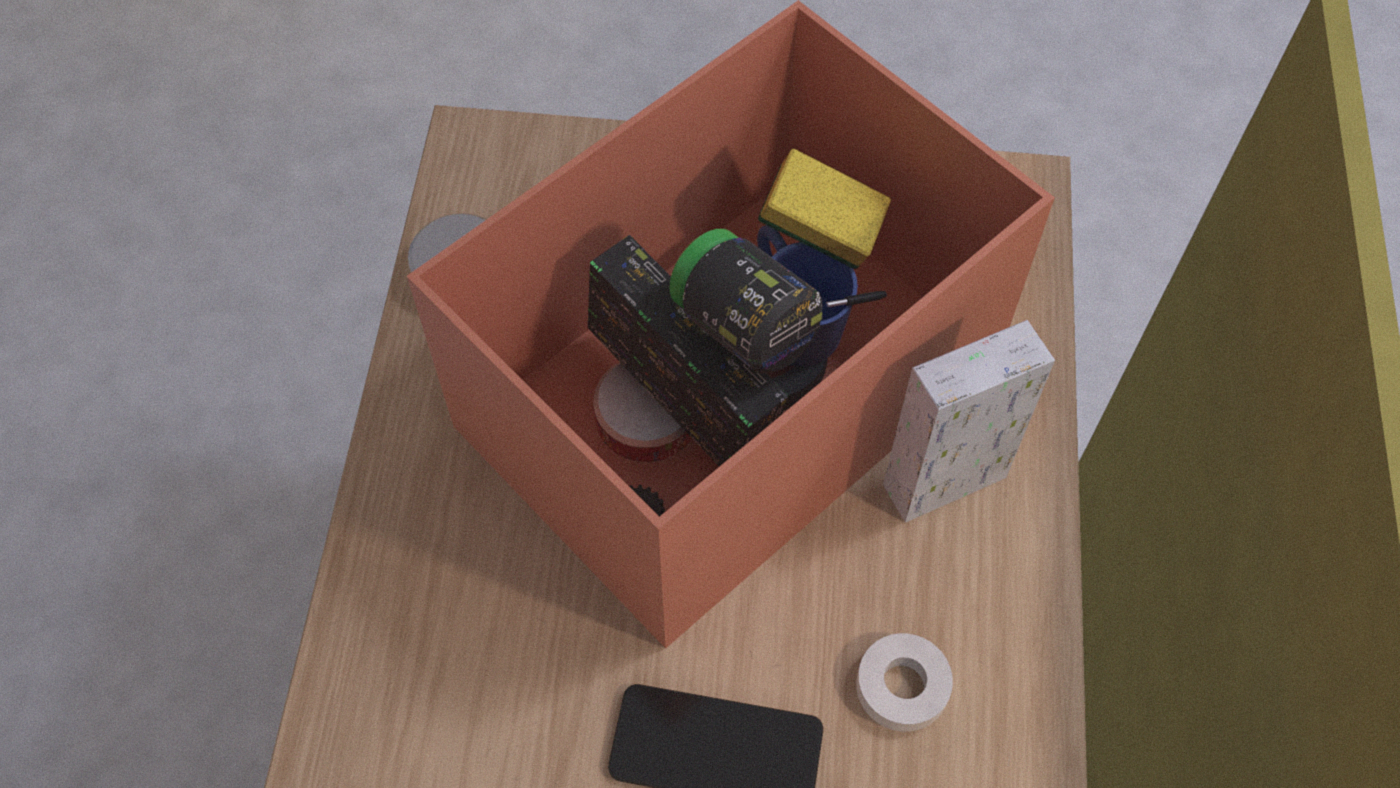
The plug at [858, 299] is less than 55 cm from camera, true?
No
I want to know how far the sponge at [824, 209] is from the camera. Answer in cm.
112.2 cm
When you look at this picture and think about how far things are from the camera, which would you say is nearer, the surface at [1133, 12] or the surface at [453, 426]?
The surface at [453, 426]
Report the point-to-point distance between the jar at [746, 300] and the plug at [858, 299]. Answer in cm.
15.3 cm
